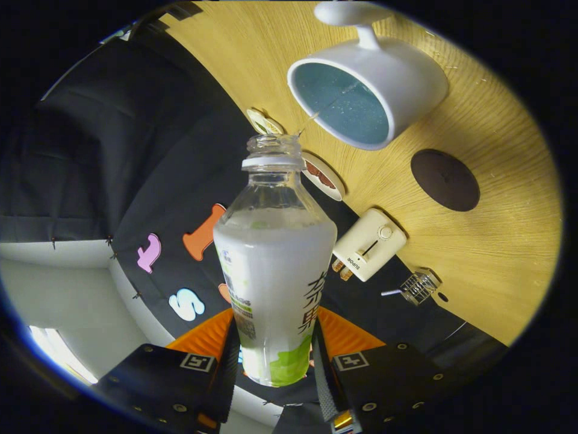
Q: how far away is point (305, 309) from the small white appliance at (369, 243)
In cm, please.
A: ~32.9 centimeters.
Q: What's the as-the-crow-flies distance from the bottle at (273, 283) to point (361, 300)? In cm, please.
A: ~71.3 centimeters.
Q: what is distance of point (179, 305) to the camera
In cm, please.
A: ~83.4 centimeters.
Q: How far from point (179, 305) is point (267, 220)? In cm, please.
A: ~108.8 centimeters.
Q: In terms of depth, which comes first from the camera: the small white appliance at (369, 243) or the bottle at (273, 283)?
A: The bottle.
